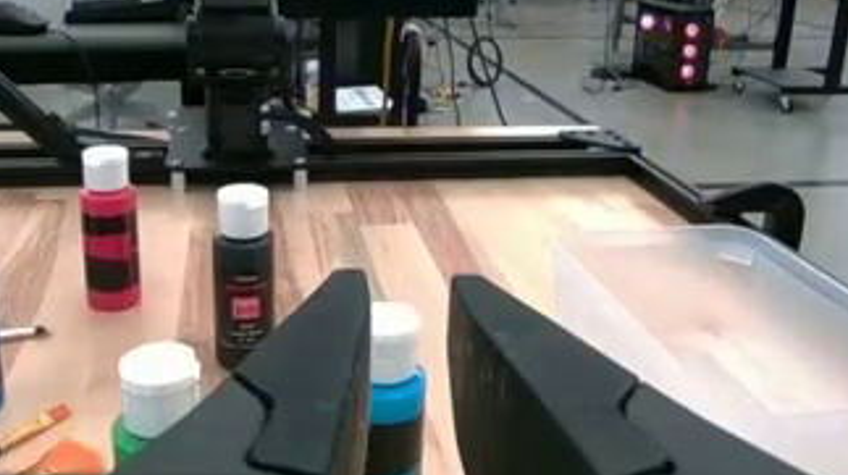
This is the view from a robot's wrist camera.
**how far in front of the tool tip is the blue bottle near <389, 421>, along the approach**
It's 0.170 meters.

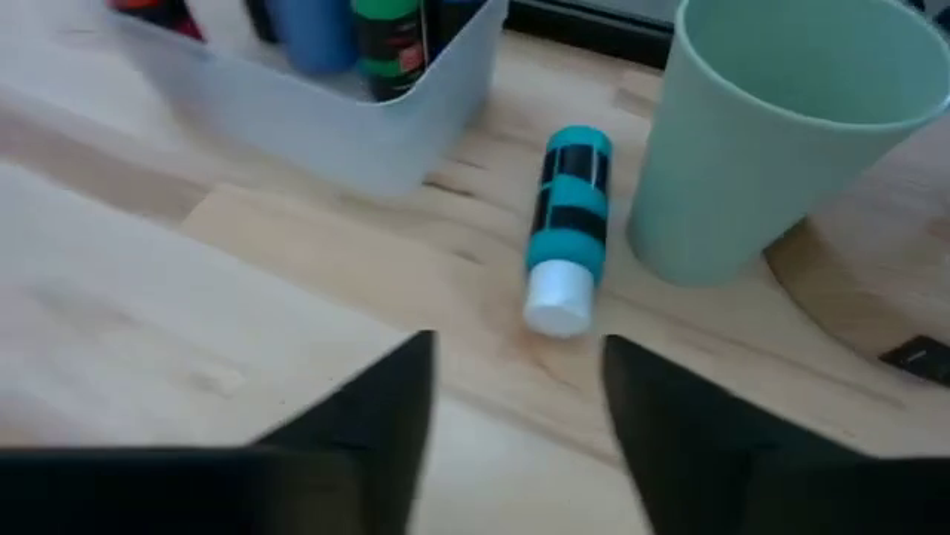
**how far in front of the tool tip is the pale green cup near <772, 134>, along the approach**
It's 0.049 meters.

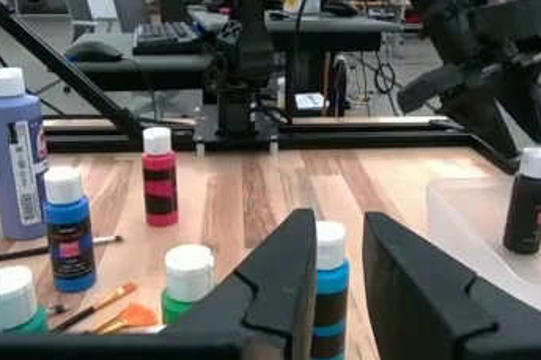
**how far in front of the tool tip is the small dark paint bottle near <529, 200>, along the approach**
It's 0.330 meters.

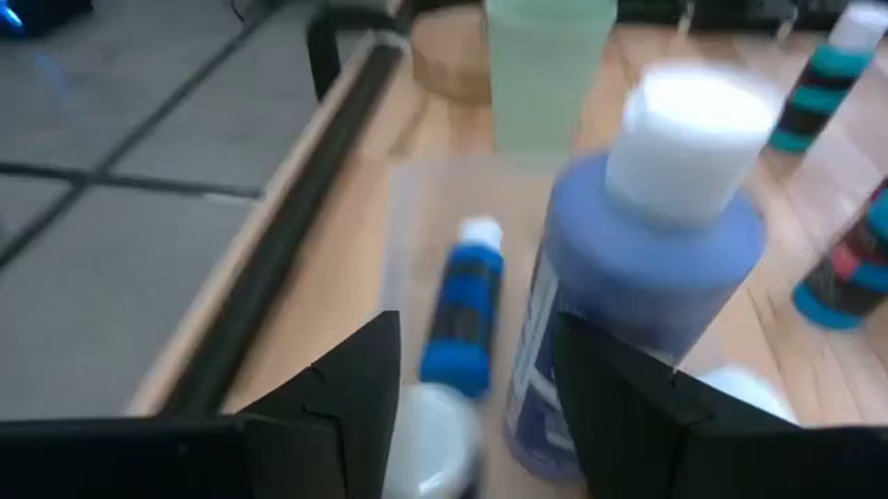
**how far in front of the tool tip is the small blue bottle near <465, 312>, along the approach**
It's 0.092 meters.

